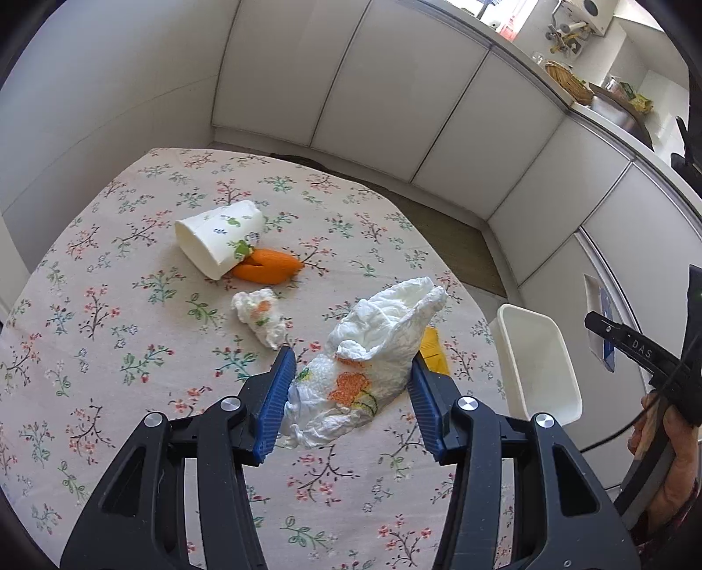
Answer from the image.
What's the actual width across the crumpled napkin, in mm? A rough figure will do. Say it as you would aloud.
thirty-five millimetres
Checking: how far is the crumpled napkin from my camera right now, in mm? A rough figure will do. Say it as you would aloud.
ninety-five millimetres
